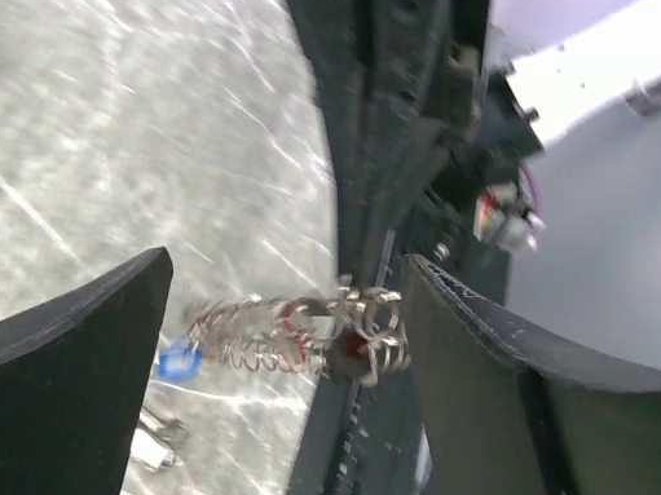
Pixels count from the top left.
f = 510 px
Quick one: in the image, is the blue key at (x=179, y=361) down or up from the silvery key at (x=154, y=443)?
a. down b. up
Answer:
b
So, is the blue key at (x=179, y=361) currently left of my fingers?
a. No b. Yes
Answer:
b
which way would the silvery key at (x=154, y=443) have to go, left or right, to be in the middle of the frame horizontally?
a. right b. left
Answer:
a
